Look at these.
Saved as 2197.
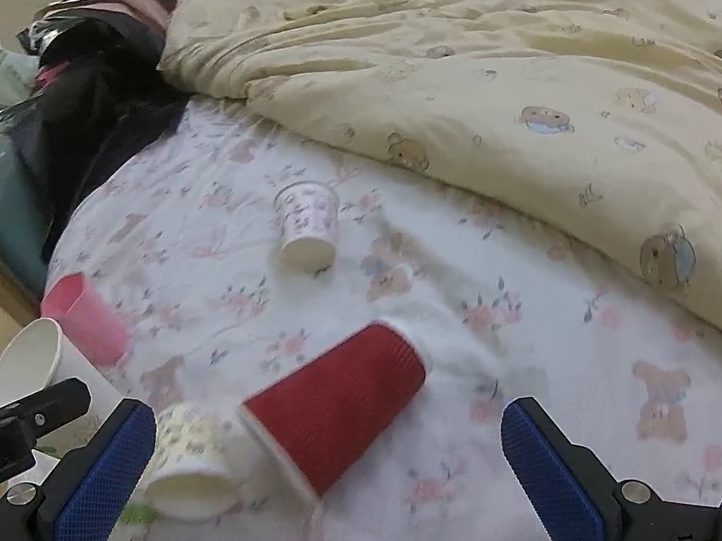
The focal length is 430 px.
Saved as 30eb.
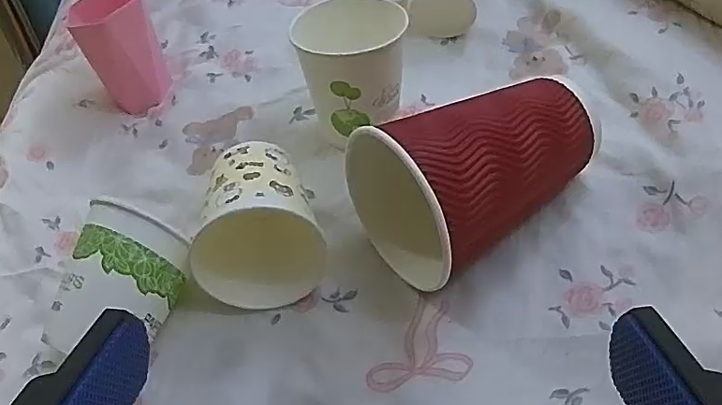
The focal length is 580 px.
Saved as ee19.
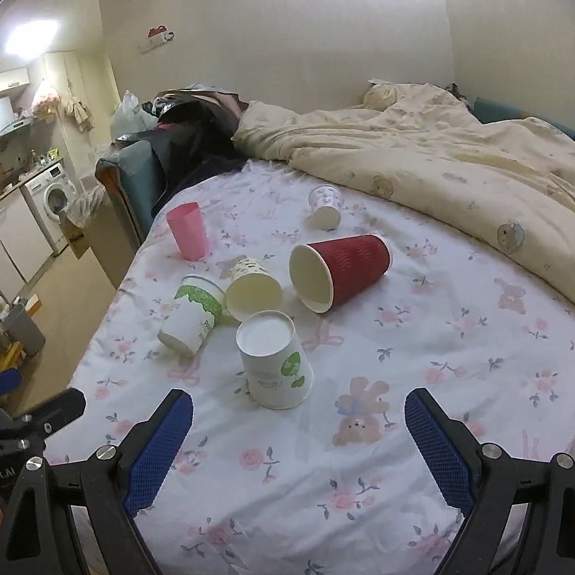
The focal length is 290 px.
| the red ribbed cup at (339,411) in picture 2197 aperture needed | 7 centimetres. |
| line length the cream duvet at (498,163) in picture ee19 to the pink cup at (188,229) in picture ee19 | 71 centimetres. |
